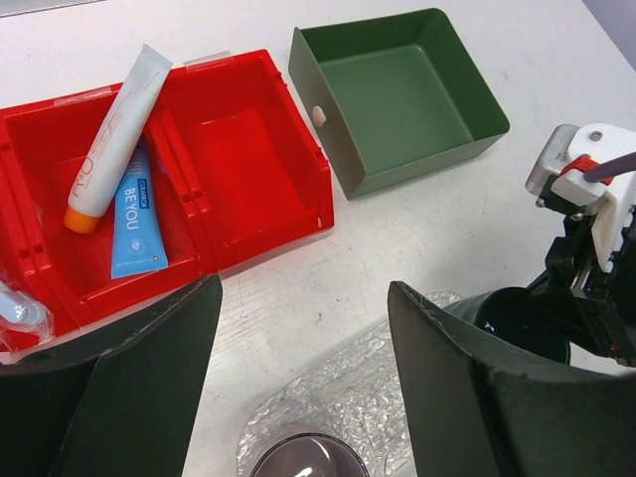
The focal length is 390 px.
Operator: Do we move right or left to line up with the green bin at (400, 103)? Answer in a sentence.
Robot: Relative to the end effector, the green bin at (400, 103) falls on the right.
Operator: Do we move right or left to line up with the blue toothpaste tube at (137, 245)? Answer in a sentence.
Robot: Relative to the end effector, the blue toothpaste tube at (137, 245) falls on the left.
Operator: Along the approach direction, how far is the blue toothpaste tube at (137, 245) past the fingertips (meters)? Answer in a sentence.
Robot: To be level with the blue toothpaste tube at (137, 245), the gripper must still advance 0.123 meters.
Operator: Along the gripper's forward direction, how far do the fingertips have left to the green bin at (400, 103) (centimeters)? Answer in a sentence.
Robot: Depth-wise, along the approach, the green bin at (400, 103) lies in front of the fingers by 36.1 centimeters.
